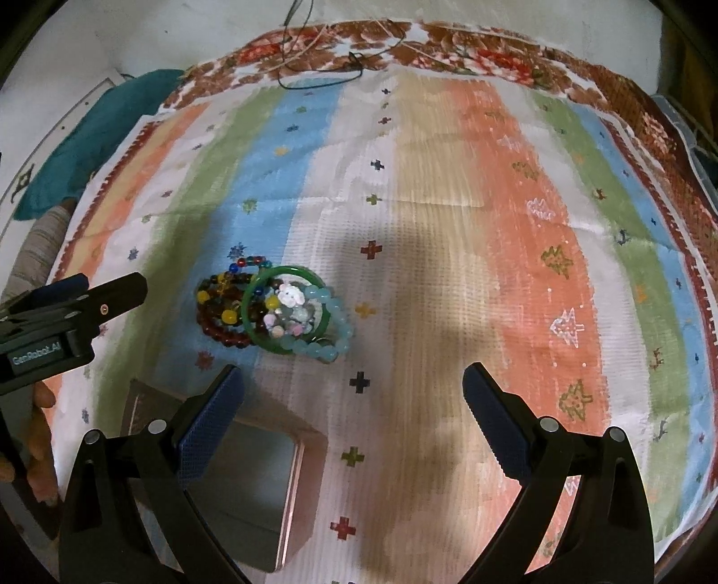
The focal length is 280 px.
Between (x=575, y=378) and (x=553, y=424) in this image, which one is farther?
(x=575, y=378)

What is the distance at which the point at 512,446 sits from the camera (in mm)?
66

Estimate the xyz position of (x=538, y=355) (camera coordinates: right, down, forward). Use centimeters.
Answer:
(15.0, 5.1, 19.0)

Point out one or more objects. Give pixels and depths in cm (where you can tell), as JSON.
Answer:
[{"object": "pale blue bead bracelet", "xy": [332, 333]}, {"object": "striped cloth", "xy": [449, 225], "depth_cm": 24.7}, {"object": "dark red bead bracelet", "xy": [220, 328]}]

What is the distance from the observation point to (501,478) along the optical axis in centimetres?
14.9

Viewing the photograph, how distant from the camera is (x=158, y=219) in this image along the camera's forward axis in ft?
1.008

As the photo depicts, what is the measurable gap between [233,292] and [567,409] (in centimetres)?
31.4

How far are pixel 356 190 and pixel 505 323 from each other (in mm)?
195

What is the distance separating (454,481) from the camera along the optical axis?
0.153 m

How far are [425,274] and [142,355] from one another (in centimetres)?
29.3

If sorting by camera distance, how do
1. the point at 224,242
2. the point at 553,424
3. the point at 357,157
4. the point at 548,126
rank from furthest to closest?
1. the point at 548,126
2. the point at 357,157
3. the point at 224,242
4. the point at 553,424

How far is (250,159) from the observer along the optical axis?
0.335 meters

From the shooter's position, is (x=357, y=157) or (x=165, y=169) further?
(x=165, y=169)

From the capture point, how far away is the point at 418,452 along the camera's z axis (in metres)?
0.167

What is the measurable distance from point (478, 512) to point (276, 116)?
1.863 feet

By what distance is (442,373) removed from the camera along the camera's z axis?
192 millimetres

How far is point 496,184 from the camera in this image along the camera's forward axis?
268mm

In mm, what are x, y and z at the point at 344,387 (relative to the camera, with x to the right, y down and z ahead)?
(-10, 69, 196)
